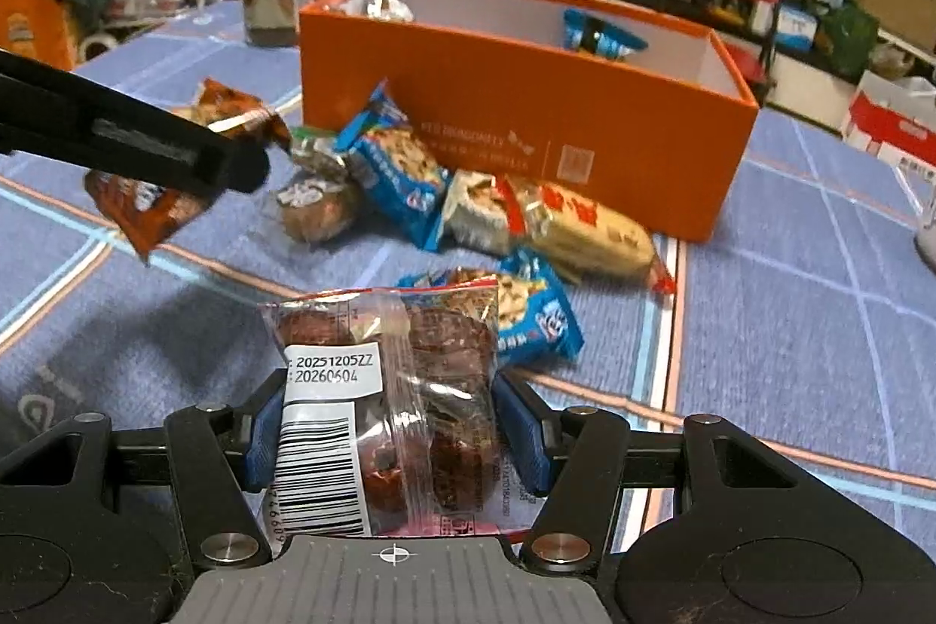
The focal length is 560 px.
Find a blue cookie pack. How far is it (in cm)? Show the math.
Location: (396, 169)
Endpoints: (358, 115), (436, 224)
Apparent size = √((436 − 358)² + (224 − 115)²) = 134 px
True size ≈ 7.6 cm
Distance from the camera = focal length × true size / apparent size = 560 × 7.6 / 134 = 31.8 cm
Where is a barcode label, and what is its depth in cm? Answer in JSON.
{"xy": [316, 496], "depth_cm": 10.6}
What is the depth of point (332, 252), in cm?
31.3
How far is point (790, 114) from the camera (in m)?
1.312
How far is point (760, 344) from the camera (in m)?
0.267
